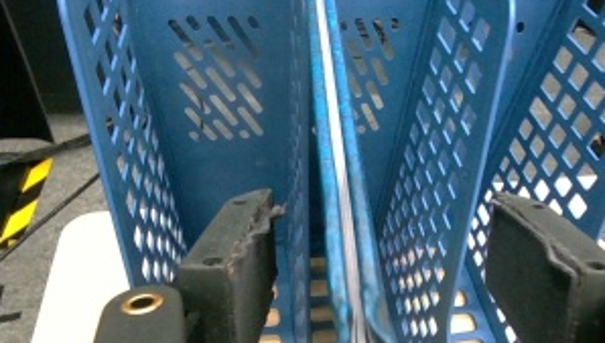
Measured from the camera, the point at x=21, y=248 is 112.0 centimeters away.
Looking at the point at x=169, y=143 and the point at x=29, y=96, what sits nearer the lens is the point at x=169, y=143.
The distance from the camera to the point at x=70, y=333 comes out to 34.6 centimeters.
